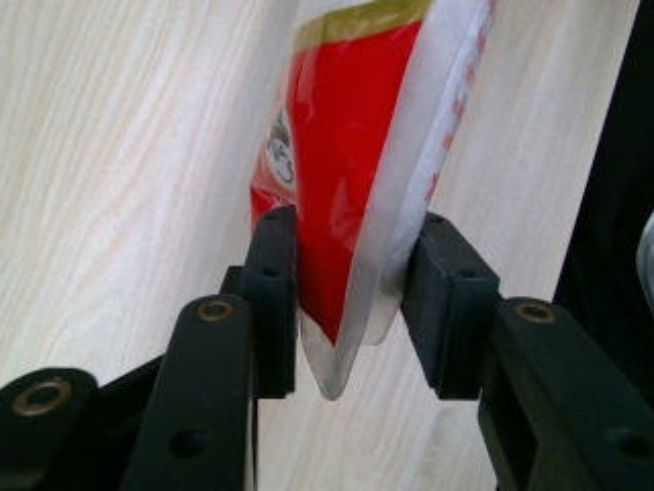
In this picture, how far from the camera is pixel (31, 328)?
25.0 cm

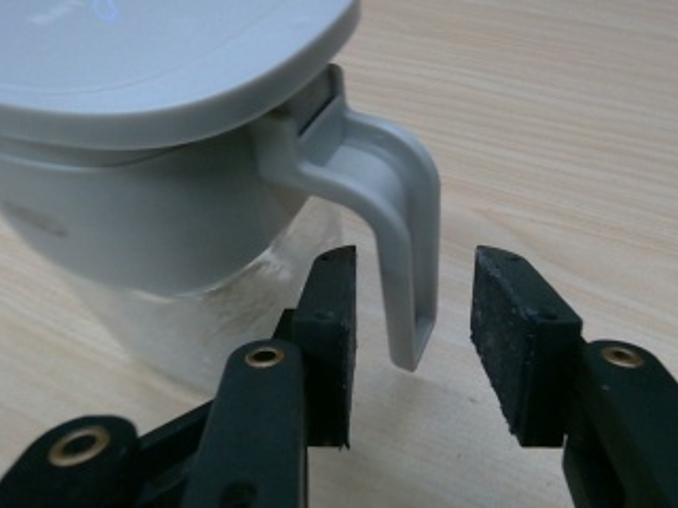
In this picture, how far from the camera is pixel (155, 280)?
10.3 cm

